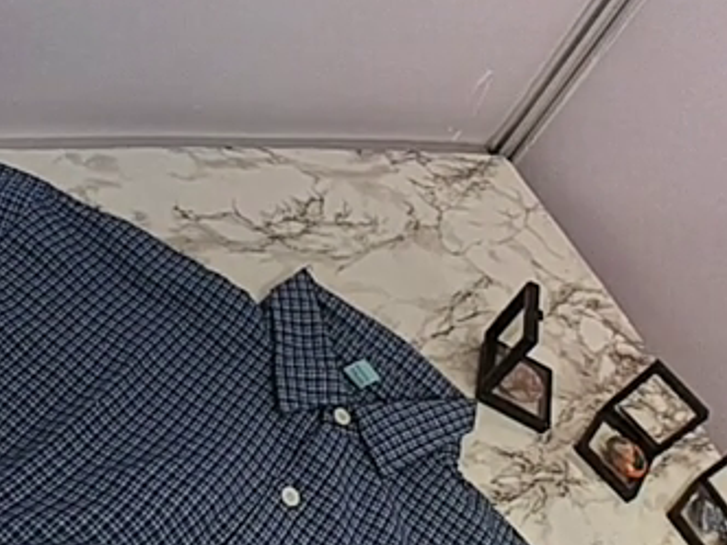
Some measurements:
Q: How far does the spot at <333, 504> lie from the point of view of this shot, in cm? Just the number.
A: 44.3
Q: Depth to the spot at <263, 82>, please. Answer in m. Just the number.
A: 0.648
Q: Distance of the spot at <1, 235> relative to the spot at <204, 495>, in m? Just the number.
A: 0.227
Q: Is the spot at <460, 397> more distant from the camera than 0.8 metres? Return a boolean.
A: false
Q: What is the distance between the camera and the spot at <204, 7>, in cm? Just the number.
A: 55.0
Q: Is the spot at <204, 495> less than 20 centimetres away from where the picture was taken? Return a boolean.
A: false
